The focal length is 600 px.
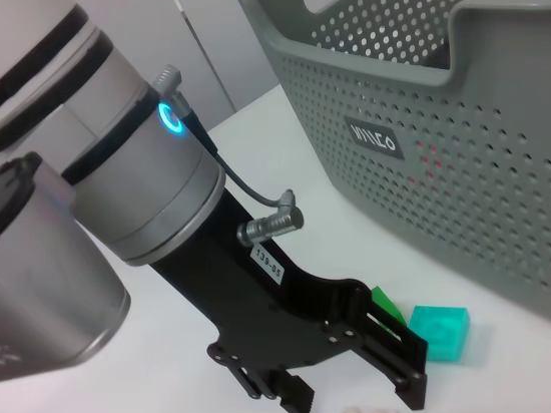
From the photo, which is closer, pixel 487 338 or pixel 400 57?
pixel 487 338

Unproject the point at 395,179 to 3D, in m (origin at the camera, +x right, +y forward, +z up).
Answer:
(0.074, 0.376, 0.016)

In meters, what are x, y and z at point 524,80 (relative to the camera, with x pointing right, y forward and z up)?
(0.093, 0.230, 0.047)

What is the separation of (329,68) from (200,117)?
1.799 ft

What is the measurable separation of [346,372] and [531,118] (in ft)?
0.646

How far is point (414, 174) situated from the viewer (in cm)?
34.9

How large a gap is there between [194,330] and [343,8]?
293 millimetres

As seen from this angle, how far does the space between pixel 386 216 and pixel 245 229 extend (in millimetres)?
191

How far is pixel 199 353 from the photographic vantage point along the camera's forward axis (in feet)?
1.460

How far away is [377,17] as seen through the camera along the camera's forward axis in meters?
0.533

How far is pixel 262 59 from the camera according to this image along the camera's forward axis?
89.0cm

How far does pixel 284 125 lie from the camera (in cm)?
68.6

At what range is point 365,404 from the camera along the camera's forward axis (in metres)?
0.347

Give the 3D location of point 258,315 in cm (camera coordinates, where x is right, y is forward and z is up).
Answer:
(-0.8, 27.7, -5.0)

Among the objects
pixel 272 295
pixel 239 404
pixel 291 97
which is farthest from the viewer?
pixel 291 97

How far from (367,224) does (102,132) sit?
0.960ft

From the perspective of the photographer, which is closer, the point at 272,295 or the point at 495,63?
the point at 495,63

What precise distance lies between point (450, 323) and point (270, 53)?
0.723ft

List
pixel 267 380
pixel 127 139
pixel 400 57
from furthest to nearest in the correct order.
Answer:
pixel 400 57 > pixel 267 380 > pixel 127 139

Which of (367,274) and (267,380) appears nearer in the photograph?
(267,380)

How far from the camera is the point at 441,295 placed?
0.386 m

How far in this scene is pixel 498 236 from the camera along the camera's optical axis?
31.4 centimetres

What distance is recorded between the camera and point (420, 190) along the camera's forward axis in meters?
0.355
